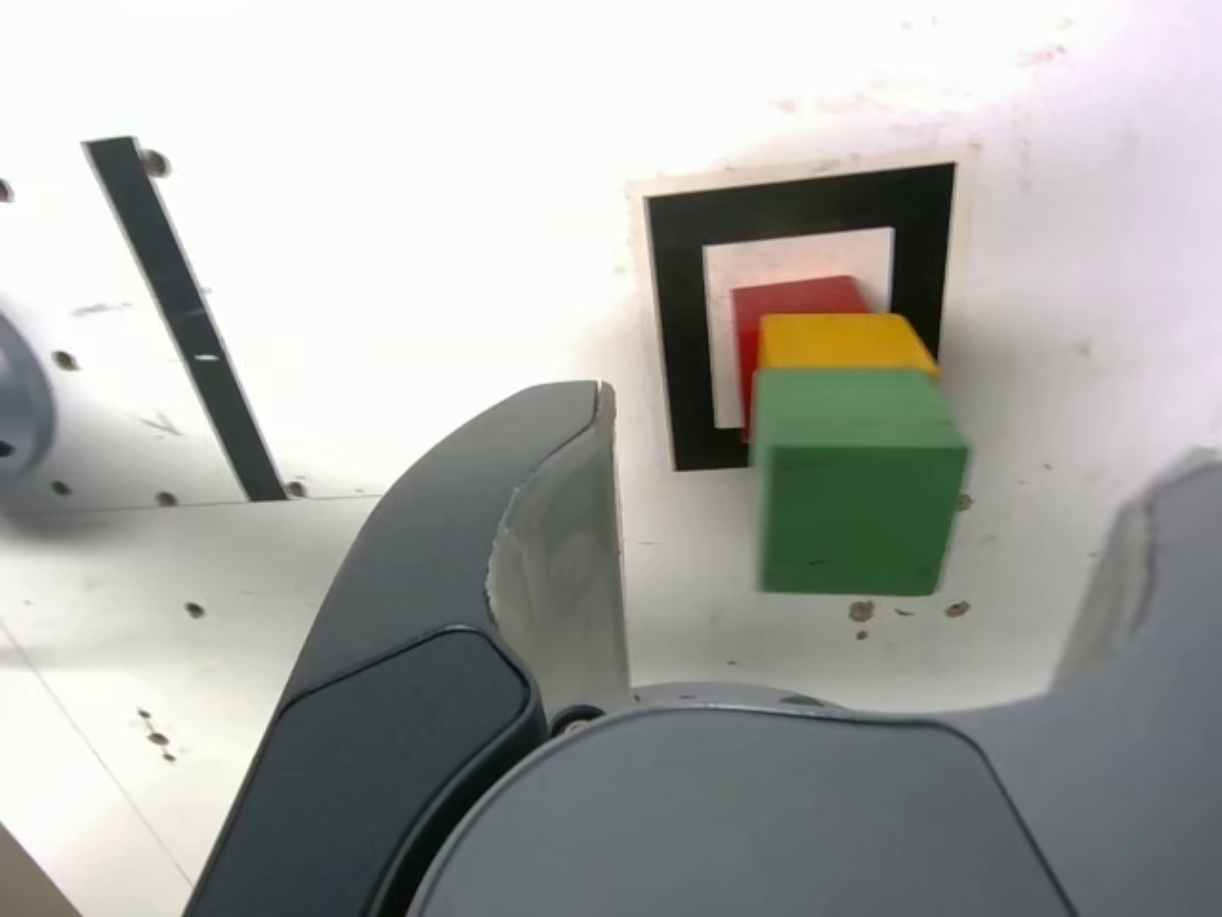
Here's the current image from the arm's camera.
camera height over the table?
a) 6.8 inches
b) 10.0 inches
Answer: b
